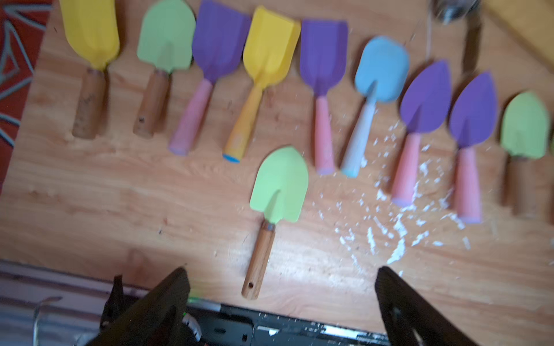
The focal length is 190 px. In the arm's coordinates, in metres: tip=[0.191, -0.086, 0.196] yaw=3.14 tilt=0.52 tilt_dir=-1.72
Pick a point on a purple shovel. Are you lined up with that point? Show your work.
Purple shovel: at (324, 41)
Spot straight below the gripper: (269, 211)
Gap right in the image ~ 0.078 m
Gap up in the image ~ 0.227 m
Image right, in the arm's axes = (cos(yaw), sin(yaw)) = (cos(3.14), sin(3.14)) = (-1.000, 0.002)
Image up, in the arm's axes = (-sin(yaw), cos(yaw)) = (-0.002, -1.000)
Move = gap right * image right + gap up * image up = 0.078 * (-1.000, 0.002) + 0.227 * (-0.002, -1.000) = (-0.078, -0.227) m
New position = tip + move = (0.191, -0.086) + (-0.078, -0.227) = (0.113, -0.313) m
Length of the move = sqrt((-0.078)**2 + (-0.227)**2) = 0.240 m
Lined up (within 0.02 m)? 0.240 >= 0.02, so no
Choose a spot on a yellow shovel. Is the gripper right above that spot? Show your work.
Yellow shovel: at (89, 17)
Spot straight below the gripper: (269, 211)
Gap right in the image ~ -0.244 m
Gap up in the image ~ 0.250 m
Image right, in the arm's axes = (cos(yaw), sin(yaw)) = (cos(3.14), sin(3.14)) = (-1.000, 0.002)
Image up, in the arm's axes = (-sin(yaw), cos(yaw)) = (-0.002, -1.000)
Move = gap right * image right + gap up * image up = -0.244 * (-1.000, 0.002) + 0.250 * (-0.002, -1.000) = (0.243, -0.250) m
New position = tip + move = (0.191, -0.086) + (0.243, -0.250) = (0.434, -0.336) m
Length of the move = sqrt(0.243**2 + (-0.250)**2) = 0.349 m
Lined up (within 0.02 m)? 0.349 >= 0.02, so no
